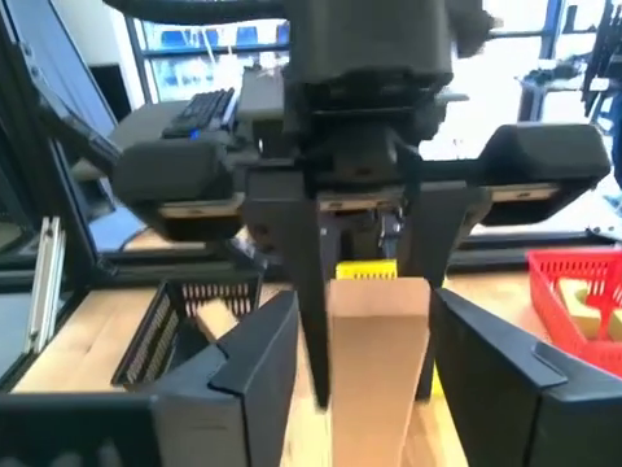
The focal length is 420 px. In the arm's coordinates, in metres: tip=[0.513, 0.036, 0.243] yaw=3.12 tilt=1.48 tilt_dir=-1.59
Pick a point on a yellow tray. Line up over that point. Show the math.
Yellow tray: pixel (385, 267)
Where the gripper would land: (369, 323)
Offset right in the picture ≈ 0.049 m
Offset up in the picture ≈ 0.337 m
Picture right, in the arm's axes = (cos(yaw), sin(yaw)) = (cos(3.12), sin(3.12)) = (-1.000, 0.022)
Picture up, in the arm's axes = (-sin(yaw), cos(yaw)) = (-0.022, -1.000)
Move = offset right × picture right + offset up × picture up = 0.049 × (-1.000, 0.022) + 0.337 × (-0.022, -1.000) = (-0.056, -0.336) m
Goal = tip + move = (0.513, 0.036) + (-0.056, -0.336) = (0.457, -0.300) m
Length of the move = √((-0.056)² + (-0.336)²) = 0.341 m
Lined up before moving (within 0.02 m)? 0.341 ≥ 0.02, so no
